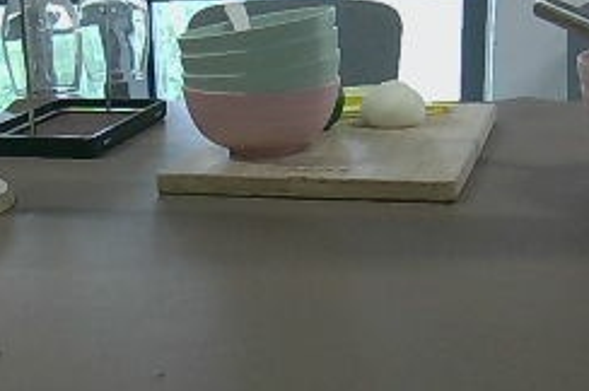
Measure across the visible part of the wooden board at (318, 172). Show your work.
Real size ≈ 25.5 cm
Opposite edges: (178, 192), (481, 149)
Size in the image = √((481 − 178)² + (192 − 149)²) = 306 px
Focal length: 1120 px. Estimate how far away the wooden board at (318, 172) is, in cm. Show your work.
Distance from the camera = focal length × real size / size in the image = 1120 × 25.5 / 306 = 93.3 cm
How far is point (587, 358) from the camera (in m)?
0.543
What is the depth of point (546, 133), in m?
1.043
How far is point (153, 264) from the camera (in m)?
0.723
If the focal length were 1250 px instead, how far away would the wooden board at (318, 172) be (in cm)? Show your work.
Distance from the camera = focal length × real size / size in the image = 1250 × 25.5 / 306 = 104.2 cm
